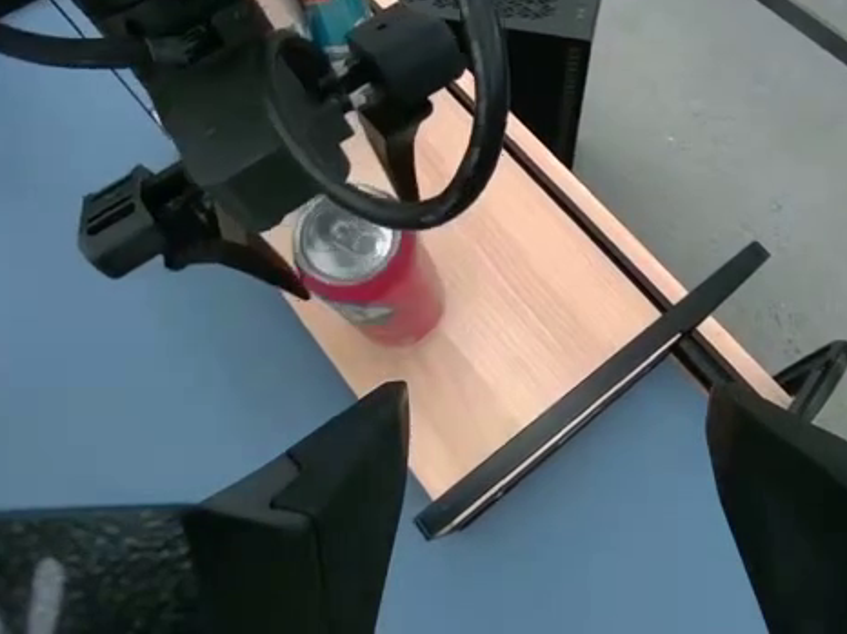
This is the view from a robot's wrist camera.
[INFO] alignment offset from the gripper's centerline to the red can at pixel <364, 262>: 83 millimetres left and 24 millimetres down
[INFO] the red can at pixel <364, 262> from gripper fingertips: 203 millimetres
